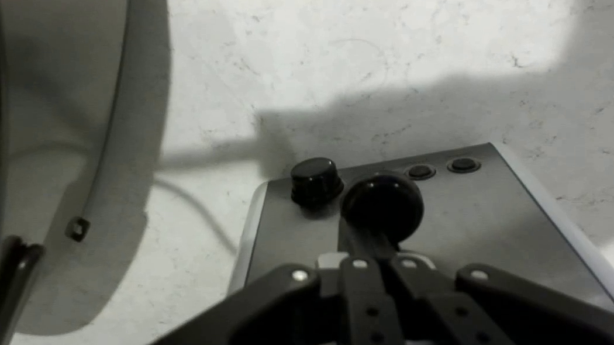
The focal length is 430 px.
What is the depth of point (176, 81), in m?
0.262
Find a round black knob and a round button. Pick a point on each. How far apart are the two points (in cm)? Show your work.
Round black knob: at (316, 179), depth ~ 22.1 cm
Round button: at (464, 165), depth ~ 22.3 cm
Difference in the image plane ~ 7.8 cm
Depth difference = 22.3 - 22.1 = 0.2 cm
Distance = sqrt(difference in the image plane**2 + depth difference**2) = sqrt(7.8**2 + 0.2**2) = 7.8 cm
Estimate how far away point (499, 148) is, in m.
0.231
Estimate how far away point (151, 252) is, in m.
0.338
